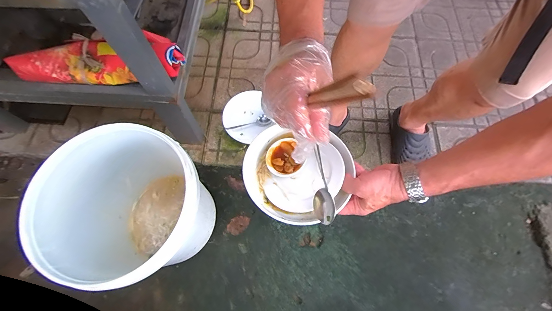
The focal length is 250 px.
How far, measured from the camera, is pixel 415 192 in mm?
366

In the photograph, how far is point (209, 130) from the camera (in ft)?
2.838

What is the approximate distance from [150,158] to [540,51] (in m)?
0.861

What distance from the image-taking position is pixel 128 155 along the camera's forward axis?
65.8 cm

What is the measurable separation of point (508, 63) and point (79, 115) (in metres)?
1.111

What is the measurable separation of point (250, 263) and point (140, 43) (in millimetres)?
616

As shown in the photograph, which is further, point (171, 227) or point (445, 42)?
point (445, 42)

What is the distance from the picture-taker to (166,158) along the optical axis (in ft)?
2.600

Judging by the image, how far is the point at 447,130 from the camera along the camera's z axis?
0.886 m

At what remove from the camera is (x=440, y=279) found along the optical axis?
741mm

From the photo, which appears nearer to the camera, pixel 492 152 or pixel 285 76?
pixel 285 76

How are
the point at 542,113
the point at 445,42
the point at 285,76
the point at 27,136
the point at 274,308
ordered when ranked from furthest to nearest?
1. the point at 445,42
2. the point at 27,136
3. the point at 274,308
4. the point at 542,113
5. the point at 285,76

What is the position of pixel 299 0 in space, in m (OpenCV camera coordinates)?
(0.030, -0.199, 0.318)

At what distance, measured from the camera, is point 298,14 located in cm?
31.6

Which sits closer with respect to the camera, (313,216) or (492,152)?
(492,152)

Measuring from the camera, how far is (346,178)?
1.392 ft

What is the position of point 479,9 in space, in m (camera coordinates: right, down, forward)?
(0.876, -0.628, 1.080)

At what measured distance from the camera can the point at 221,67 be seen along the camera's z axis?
96.2cm

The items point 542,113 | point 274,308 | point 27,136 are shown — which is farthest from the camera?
point 27,136

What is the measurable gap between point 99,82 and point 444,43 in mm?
1229

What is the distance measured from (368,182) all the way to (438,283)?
22.92 inches

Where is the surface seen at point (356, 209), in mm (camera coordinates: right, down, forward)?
(134, 91, 419)

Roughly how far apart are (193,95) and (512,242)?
1.137 m
